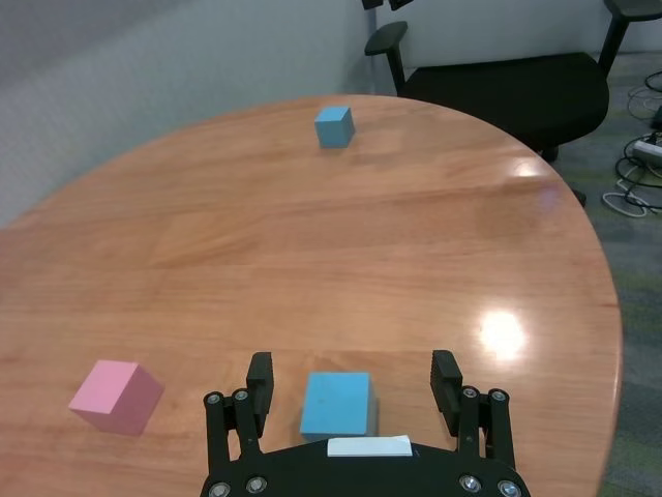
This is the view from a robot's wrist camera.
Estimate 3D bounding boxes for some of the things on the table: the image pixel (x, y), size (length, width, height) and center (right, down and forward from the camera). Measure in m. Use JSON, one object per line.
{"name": "pink cube", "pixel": [117, 397], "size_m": [0.032, 0.031, 0.031], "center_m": [-0.121, 0.089, 0.231]}

